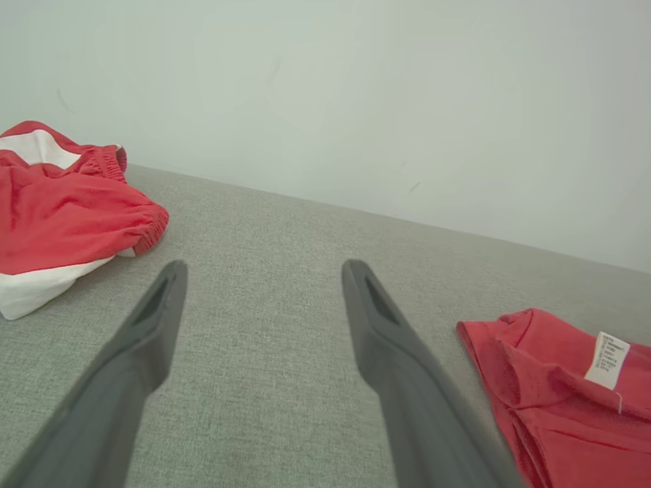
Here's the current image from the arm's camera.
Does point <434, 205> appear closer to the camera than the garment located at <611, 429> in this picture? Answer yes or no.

No.

